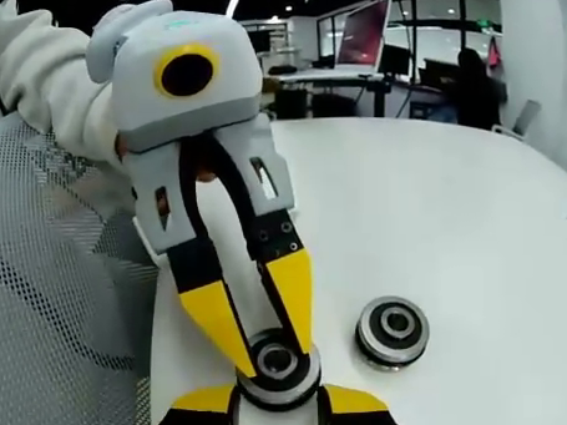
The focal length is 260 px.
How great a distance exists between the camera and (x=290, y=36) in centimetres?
471.4

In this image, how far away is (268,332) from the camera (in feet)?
0.415

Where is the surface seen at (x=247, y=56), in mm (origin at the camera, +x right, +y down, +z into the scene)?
(-16, -75, 109)

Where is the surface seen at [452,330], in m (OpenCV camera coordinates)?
(0.113, 0.073, 0.135)

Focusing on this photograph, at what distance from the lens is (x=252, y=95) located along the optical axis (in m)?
0.124

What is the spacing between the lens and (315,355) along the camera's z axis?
0.114 metres

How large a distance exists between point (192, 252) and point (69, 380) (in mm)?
119

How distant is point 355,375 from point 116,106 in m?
0.183

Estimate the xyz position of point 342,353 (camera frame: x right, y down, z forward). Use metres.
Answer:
(0.034, 0.079, 0.131)

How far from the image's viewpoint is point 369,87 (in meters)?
0.690

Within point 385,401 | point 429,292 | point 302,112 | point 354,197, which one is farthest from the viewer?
point 302,112

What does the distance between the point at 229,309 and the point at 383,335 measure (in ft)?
0.266

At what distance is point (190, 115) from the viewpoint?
0.118 meters

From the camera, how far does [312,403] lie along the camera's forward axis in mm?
107

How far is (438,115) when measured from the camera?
1.792 meters

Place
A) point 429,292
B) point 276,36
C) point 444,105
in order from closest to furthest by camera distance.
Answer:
1. point 429,292
2. point 444,105
3. point 276,36

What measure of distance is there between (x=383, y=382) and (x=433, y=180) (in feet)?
0.955

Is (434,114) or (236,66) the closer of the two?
(236,66)

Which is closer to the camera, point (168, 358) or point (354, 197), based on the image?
point (168, 358)

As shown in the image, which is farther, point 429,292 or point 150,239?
point 429,292

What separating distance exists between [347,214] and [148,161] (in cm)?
18.2

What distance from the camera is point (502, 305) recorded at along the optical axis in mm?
144

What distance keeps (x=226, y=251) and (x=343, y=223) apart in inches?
4.22
